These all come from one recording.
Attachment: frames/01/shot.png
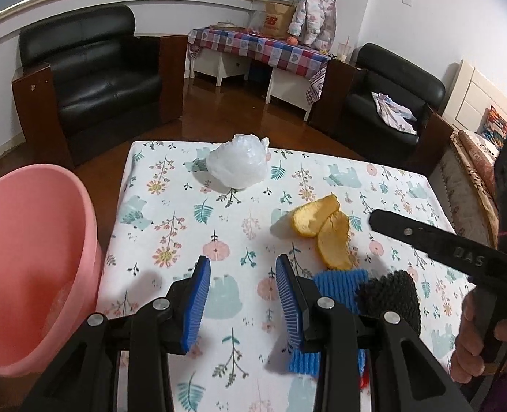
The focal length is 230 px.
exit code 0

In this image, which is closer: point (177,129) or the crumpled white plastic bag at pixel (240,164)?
Going with the crumpled white plastic bag at pixel (240,164).
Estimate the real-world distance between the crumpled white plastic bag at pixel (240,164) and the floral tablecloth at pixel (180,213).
I get 76 mm.
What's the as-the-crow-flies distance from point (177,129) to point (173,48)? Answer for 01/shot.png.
It's about 478 mm.
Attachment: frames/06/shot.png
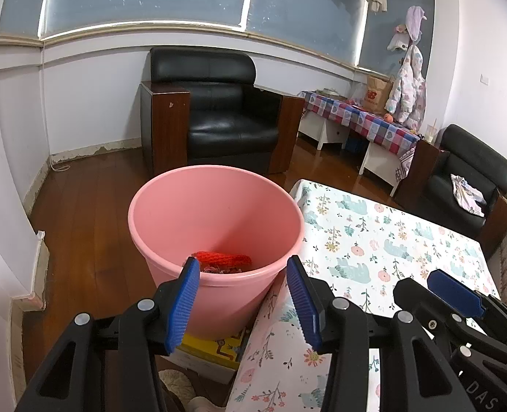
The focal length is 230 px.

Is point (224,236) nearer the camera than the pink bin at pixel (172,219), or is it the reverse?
Should be the pink bin at pixel (172,219).
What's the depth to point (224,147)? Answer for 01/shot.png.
Its depth is about 219 mm.
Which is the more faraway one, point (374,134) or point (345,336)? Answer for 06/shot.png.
Point (374,134) is deeper.
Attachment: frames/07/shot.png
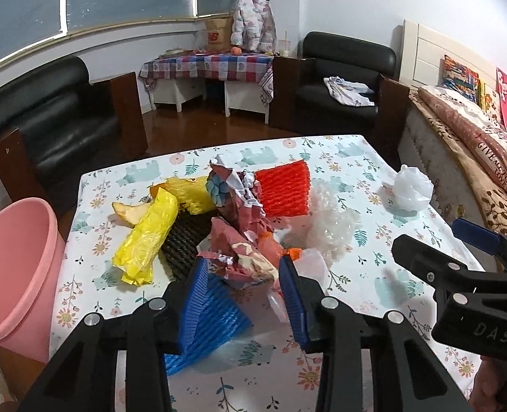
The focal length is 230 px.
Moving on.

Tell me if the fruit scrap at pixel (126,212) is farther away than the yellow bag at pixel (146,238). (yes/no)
yes
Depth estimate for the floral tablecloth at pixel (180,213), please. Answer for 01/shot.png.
The depth is 210 mm.
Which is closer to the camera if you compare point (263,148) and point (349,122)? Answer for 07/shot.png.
Closer: point (263,148)
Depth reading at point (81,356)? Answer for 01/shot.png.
Maybe 46 mm.
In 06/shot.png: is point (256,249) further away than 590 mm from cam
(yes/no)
no
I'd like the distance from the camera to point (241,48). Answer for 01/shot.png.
I'd say 1453 mm.
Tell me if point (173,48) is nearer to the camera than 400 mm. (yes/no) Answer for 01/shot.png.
no
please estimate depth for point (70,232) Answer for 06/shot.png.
Looks like 791 mm.
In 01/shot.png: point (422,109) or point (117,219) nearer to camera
Looks like point (117,219).
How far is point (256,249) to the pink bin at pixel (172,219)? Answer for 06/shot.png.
Approximately 154 mm.
